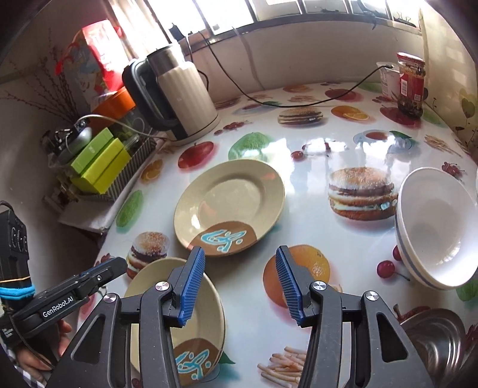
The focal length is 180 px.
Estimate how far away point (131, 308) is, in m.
0.063
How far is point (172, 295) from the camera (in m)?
0.073
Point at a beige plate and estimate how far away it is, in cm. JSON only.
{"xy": [233, 203], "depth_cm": 23.2}
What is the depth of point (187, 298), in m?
0.074
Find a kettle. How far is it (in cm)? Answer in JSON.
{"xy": [166, 88], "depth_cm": 30.5}
